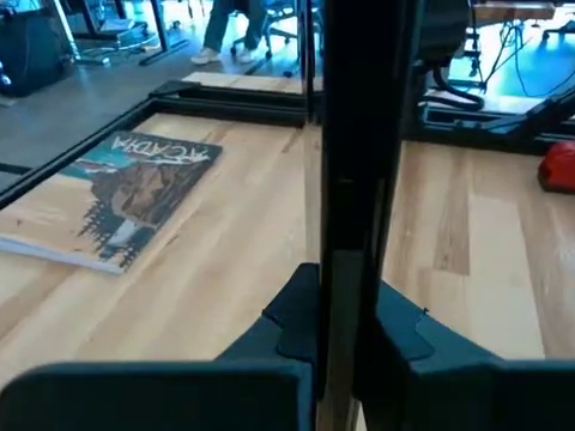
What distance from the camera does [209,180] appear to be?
0.45 metres

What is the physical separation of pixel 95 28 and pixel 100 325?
16.451 ft

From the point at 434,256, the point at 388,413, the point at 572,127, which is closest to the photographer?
the point at 388,413

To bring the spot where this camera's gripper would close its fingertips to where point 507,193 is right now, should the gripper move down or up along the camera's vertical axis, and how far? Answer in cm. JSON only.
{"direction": "up", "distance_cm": 4.3}

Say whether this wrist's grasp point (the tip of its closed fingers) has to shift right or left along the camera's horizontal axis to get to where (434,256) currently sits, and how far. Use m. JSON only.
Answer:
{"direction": "right", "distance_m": 0.113}

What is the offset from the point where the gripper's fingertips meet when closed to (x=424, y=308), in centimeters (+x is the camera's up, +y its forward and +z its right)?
(-4.9, 17.7, 8.9)

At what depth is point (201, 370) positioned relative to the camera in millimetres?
34

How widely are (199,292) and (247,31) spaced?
3814 mm

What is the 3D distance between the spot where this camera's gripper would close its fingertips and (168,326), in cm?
21.8

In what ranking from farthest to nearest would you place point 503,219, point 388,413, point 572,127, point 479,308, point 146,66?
point 146,66 → point 572,127 → point 503,219 → point 479,308 → point 388,413

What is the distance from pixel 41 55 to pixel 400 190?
398.6cm

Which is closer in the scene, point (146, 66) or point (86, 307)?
point (86, 307)

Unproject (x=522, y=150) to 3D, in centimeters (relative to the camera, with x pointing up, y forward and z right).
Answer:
(7.8, 45.2, 28.1)

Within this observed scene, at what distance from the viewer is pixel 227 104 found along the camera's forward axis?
58.6 cm

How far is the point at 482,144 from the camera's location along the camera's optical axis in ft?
1.53

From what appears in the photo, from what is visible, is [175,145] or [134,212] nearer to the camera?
[134,212]

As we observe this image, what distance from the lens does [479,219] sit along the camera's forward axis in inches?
14.39

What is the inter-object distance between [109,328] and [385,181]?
289mm

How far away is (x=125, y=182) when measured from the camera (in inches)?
17.29

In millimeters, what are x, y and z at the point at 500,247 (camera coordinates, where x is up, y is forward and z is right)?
(-28, 334, 187)

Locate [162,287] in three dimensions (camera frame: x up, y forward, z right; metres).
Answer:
(-0.060, 0.322, -0.103)

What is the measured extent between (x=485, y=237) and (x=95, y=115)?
311.5cm

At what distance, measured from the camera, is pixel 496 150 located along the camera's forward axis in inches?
18.27

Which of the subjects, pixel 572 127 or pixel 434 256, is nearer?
pixel 434 256

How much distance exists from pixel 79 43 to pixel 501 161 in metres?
4.98

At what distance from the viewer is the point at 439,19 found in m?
0.39

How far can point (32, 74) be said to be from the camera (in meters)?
3.37
